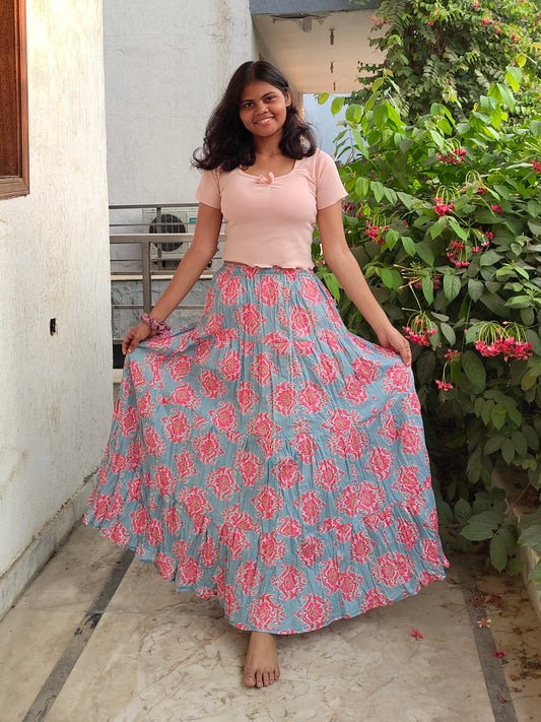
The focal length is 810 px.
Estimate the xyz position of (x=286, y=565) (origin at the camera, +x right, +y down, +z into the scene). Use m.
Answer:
(0.04, 0.53, 2.09)

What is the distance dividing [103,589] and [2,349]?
32.1 inches

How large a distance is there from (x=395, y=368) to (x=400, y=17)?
5.94m

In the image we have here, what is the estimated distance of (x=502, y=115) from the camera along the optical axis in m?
2.56

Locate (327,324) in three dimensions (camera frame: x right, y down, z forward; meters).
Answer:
(0.16, -0.10, 2.29)

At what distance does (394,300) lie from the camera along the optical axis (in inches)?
107

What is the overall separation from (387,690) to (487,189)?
1.40m

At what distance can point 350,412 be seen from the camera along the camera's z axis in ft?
7.35

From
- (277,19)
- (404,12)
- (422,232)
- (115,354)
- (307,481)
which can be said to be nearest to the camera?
(307,481)

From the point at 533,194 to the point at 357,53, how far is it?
359 inches

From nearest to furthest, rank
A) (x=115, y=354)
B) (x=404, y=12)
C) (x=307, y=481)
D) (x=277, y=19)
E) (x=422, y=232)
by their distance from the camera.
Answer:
(x=307, y=481) < (x=422, y=232) < (x=115, y=354) < (x=404, y=12) < (x=277, y=19)

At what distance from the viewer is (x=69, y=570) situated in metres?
2.70

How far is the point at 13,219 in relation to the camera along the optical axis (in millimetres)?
2432

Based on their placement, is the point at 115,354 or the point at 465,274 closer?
the point at 465,274

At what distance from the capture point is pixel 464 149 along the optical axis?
2.54 metres

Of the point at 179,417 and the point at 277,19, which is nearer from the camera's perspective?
the point at 179,417

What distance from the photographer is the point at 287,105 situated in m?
2.28

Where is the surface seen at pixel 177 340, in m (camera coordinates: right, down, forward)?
(-0.28, -0.06, 2.40)

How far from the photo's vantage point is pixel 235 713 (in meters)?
1.89

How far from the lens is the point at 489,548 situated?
266 cm

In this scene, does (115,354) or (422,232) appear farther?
(115,354)

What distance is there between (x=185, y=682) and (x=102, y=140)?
2.24 m

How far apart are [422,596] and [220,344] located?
39.4 inches
